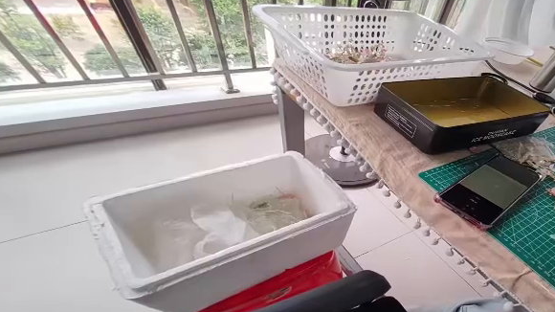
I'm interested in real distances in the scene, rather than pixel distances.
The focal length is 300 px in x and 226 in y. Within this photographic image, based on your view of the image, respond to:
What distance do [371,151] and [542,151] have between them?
0.271 m

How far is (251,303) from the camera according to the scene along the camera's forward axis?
1.703 ft

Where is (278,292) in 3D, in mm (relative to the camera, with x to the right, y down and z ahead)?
(-5, 318, 531)

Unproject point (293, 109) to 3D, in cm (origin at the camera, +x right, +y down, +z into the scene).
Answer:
(4.1, -13.2, 71.5)

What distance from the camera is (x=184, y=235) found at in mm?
481

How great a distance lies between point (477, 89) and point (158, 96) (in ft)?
4.704

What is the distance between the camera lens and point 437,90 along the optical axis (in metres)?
0.558

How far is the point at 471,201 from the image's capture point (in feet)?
0.975

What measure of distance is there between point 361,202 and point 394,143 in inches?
25.22

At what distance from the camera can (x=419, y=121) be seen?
0.374 metres

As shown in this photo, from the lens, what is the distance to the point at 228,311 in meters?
0.508

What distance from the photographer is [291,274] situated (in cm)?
52.8

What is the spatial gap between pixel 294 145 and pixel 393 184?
0.379m

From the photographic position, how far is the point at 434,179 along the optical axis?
34.6cm

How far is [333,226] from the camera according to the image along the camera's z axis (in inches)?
19.25

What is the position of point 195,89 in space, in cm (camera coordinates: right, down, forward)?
(-32.7, -38.6, 167.4)
